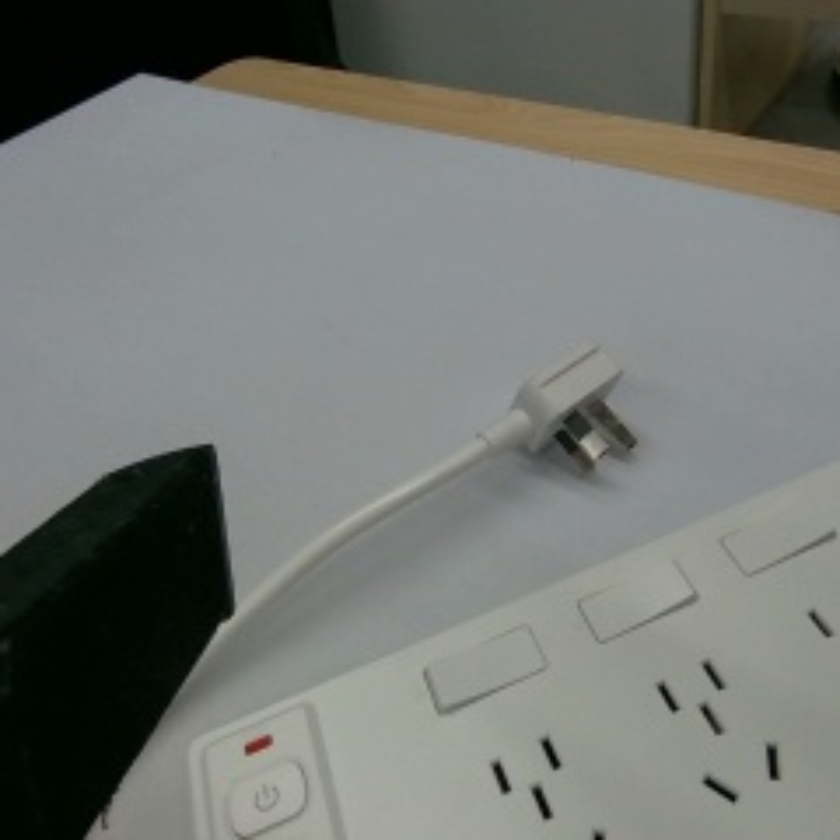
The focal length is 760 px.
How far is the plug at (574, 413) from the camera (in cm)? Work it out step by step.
True size ≈ 3.4 cm
Edges: (552, 369), (598, 459)
Size in the image = sqrt((598 - 552)^2 + (459 - 369)^2) = 101 px
Depth = focal length * true size / size in the image = 760 * 3.4 / 101 = 25.6 cm
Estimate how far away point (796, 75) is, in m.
1.81
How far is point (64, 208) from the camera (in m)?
0.46
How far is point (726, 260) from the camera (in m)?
0.34
